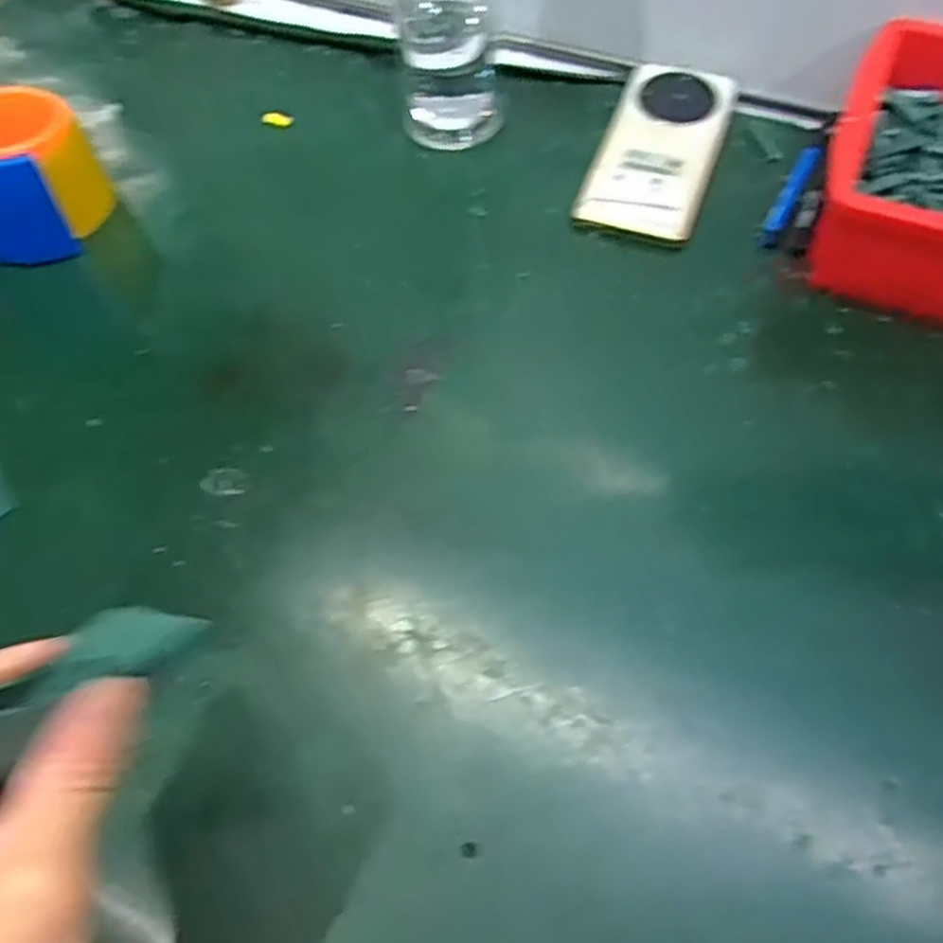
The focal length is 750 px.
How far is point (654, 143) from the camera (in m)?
0.497
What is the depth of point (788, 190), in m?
0.480
